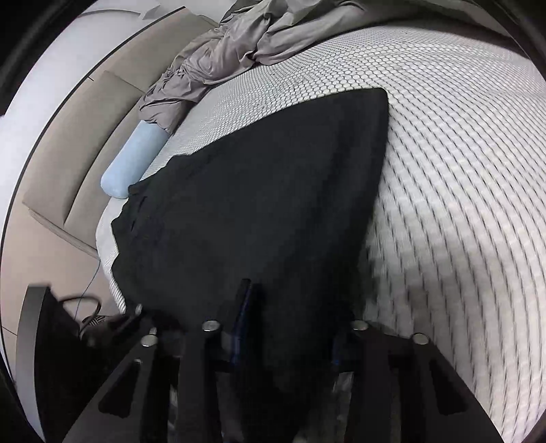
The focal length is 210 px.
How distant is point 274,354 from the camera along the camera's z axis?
0.104 m

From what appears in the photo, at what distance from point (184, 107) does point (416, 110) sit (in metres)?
0.816

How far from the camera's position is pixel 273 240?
5.29 inches

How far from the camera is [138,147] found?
66.1 cm

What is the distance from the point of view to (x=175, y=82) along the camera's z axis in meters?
0.627

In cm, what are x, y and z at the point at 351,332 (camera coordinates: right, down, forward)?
(2.8, 3.9, 7.0)

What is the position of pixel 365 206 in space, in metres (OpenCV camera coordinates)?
(0.055, -0.015, 0.123)

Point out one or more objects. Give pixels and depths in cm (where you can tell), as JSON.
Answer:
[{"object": "pants", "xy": [259, 204]}, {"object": "cable", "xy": [99, 304]}, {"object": "light blue bolster", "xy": [133, 163], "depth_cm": 65.8}, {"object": "beige padded headboard", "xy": [75, 163]}, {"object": "crumpled grey duvet", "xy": [232, 57]}]

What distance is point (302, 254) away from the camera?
0.120 metres

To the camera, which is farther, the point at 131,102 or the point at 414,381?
the point at 131,102

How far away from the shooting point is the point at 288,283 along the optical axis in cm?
11.5

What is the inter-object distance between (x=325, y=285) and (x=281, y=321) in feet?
0.101

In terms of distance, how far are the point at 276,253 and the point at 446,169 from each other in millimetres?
124

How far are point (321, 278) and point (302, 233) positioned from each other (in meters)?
0.030

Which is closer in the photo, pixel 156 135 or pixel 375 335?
pixel 375 335

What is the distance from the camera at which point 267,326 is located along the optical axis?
4.28 inches

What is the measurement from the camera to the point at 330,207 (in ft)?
0.422

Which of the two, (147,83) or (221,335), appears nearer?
(221,335)
